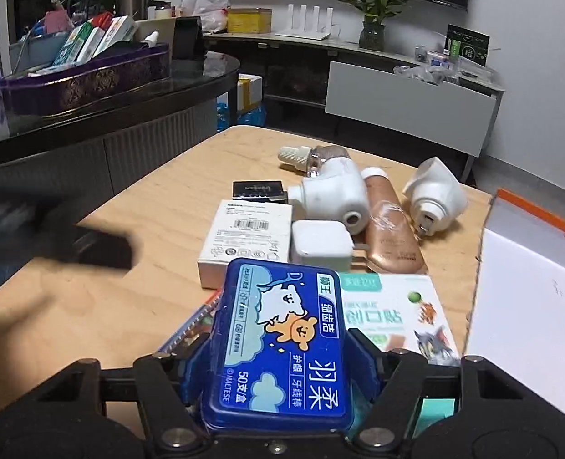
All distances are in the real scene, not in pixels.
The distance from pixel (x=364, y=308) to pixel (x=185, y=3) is 1630 mm.
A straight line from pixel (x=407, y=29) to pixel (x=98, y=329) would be 1669 mm long.
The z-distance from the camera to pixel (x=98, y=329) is 193 mm.
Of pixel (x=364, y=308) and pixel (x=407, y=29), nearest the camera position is pixel (x=364, y=308).
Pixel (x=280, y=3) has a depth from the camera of 1451 mm.
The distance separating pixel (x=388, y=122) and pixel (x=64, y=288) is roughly 1181 mm.
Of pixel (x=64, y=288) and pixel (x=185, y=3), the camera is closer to pixel (x=64, y=288).
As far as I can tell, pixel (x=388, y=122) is 1164 mm from the camera.
